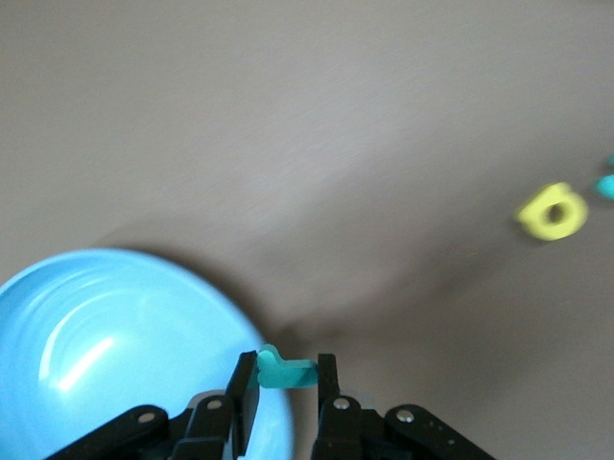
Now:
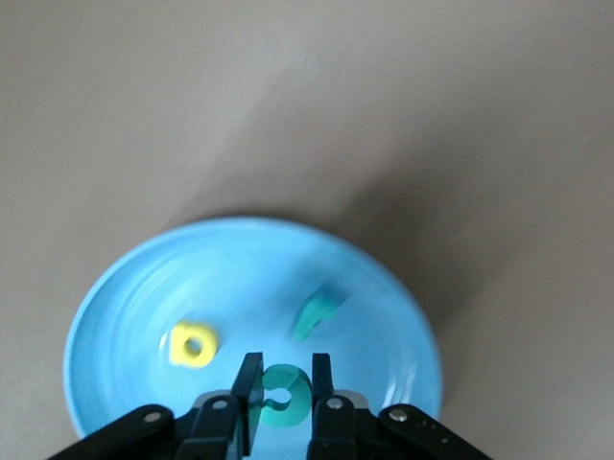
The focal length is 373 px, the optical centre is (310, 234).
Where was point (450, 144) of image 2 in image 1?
[356, 227]
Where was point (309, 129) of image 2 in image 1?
[235, 187]
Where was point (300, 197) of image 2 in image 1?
[217, 244]
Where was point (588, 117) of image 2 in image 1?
[485, 231]
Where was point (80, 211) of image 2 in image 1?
[32, 211]
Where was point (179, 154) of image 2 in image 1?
[124, 183]
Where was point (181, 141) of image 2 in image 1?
[128, 172]
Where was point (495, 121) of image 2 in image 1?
[400, 215]
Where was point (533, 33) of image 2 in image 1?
[443, 147]
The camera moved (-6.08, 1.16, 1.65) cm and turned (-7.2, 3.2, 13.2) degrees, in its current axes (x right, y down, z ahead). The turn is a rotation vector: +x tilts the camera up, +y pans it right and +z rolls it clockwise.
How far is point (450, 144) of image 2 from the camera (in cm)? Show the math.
In image 1: (356, 227)
Lens distortion: small
Without the rotation = (356, 227) rotated by (7.2, -3.2, -13.2) degrees = (327, 172)
Disparity in x = 327 - 450 = -123 px
Pixels from centre = 327 - 310 = 17 px
Depth = (focal length · move right - pixels from centre · move ahead) / disparity = (373 · (-6.08) - 17 · 1.65) / (-123) = (-2267.84 - 28.05) / (-123) = -2295.89 / (-123) = 18.7 cm
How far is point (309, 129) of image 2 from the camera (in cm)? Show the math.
In image 1: (235, 187)
Lens distortion: small
Without the rotation = (235, 187) rotated by (7.2, -3.2, -13.2) degrees = (197, 159)
Disparity in x = 197 - 309 = -112 px
Pixels from centre = 197 - 310 = -113 px
Depth = (focal length · move right - pixels from centre · move ahead) / disparity = (373 · (-6.08) - (-113) · 1.65) / (-112) = (-2267.84 - (-186.45)) / (-112) = -2081.39 / (-112) = 18.6 cm
